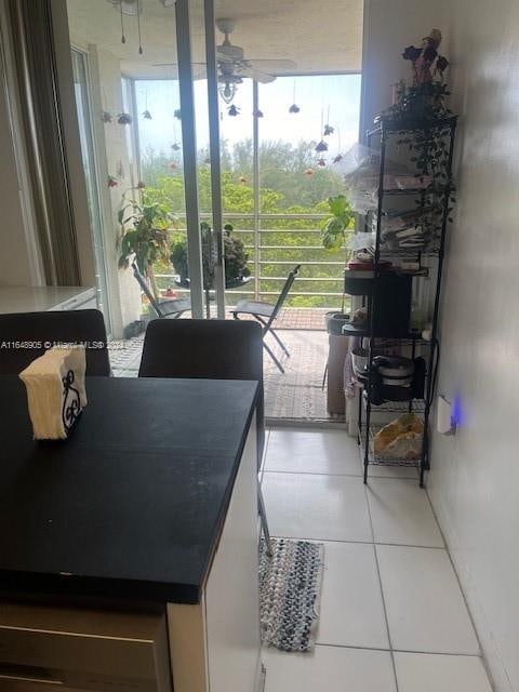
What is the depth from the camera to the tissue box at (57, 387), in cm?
99.5
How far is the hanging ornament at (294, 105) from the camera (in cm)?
425.8
